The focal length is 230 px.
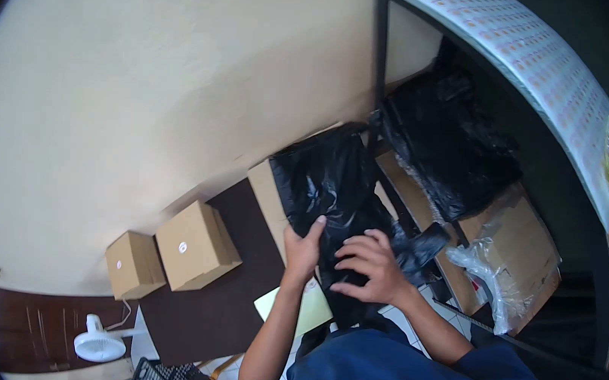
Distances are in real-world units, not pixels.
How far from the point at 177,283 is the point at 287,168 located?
1.632ft

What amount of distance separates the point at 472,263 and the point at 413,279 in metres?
0.18

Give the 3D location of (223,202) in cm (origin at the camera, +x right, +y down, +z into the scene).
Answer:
(-28.4, 4.5, 78.3)

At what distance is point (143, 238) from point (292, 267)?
73.5 cm

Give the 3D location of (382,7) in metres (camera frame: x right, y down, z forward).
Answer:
(0.157, -0.374, 0.345)

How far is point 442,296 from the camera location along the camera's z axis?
1.00m

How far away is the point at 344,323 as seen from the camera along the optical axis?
0.40 metres

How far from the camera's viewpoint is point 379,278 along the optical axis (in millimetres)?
337

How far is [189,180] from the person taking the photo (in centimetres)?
64.6

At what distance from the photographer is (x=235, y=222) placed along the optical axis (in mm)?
777

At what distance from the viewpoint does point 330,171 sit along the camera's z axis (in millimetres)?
429

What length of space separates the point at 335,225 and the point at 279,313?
185 millimetres

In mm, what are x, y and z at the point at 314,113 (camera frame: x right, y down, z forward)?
(30, -229, 670)

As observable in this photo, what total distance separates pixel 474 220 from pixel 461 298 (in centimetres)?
46.0

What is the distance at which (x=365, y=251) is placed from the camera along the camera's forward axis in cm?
37.2

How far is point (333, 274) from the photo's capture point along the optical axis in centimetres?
39.7

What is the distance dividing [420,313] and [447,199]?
1.055 ft

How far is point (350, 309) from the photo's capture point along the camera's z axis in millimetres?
408
